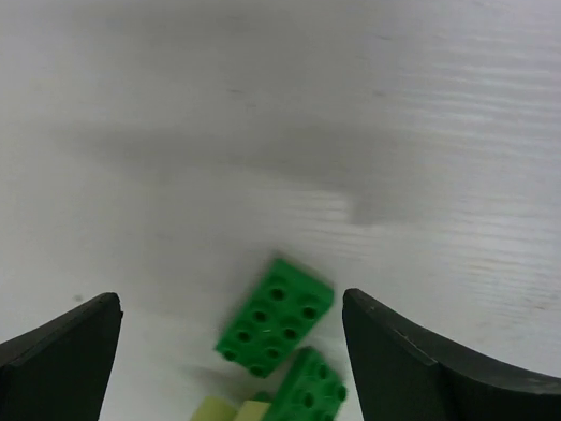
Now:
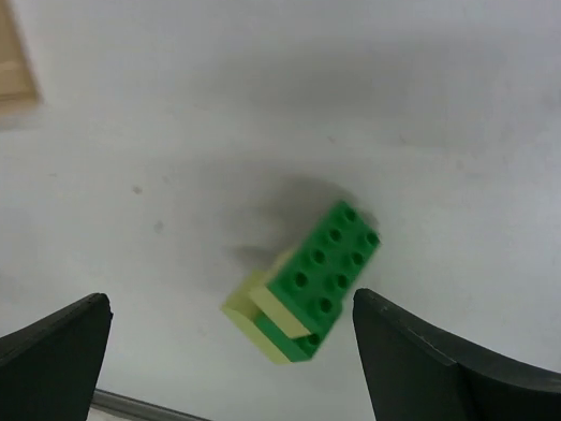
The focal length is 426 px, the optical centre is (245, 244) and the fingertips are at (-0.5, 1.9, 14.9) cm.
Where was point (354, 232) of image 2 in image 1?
[326, 389]
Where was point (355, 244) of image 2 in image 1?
[326, 405]
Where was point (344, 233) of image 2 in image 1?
[317, 395]
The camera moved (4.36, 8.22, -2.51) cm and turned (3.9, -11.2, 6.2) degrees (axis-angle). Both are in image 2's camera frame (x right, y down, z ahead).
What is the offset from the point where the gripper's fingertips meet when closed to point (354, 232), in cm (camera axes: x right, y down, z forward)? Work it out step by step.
In image 1: (326, 389)
Lens distortion: small
Without the rotation = (326, 389) rotated by (-3.9, 11.2, -6.2) degrees = (439, 417)
Shift in y = 417 - 232 = 185 px
Pixels from centre = 417 - 244 = 173 px
Depth = (focal length × move down - pixels from centre × move ahead) / shift = (426 × 8.22 - 173 × (-2.51)) / 185 = (3501.72 - (-434.23)) / 185 = 3935.95 / 185 = 21.3 cm
Right of the camera = (x - centre x) × depth / focal length = (354 - 245) × 21.3 / 426 = 5.5 cm
Down from the camera = (y - centre y) × depth / focal length = (232 - 244) × 21.3 / 426 = -0.6 cm
Offset = (right, down, depth) - fingertips = (5.5, -0.6, 21.3) - (-0.5, 1.9, 14.9) = (6.0, -2.5, 6.4) cm
Between the fingers? no
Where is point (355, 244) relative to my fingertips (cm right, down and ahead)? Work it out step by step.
In image 1: (326, 405)
Lens distortion: small
Without the rotation = (326, 405) rotated by (-3.9, 11.2, -6.2) degrees = (441, 435)
Shift in y = 435 - 244 = 191 px
Pixels from centre = 435 - 244 = 191 px
Depth = (focal length × move down - pixels from centre × move ahead) / shift = (426 × 8.22 - 191 × (-2.51)) / 191 = (3501.72 - (-479.41)) / 191 = 3981.13 / 191 = 20.8 cm
Right of the camera = (x - centre x) × depth / focal length = (355 - 245) × 20.8 / 426 = 5.4 cm
Down from the camera = (y - centre y) × depth / focal length = (244 - 244) × 20.8 / 426 = 0.0 cm
Offset = (right, down, depth) - fingertips = (5.4, 0.0, 20.8) - (-0.5, 1.9, 14.9) = (5.9, -1.9, 5.9) cm
Between the fingers? no
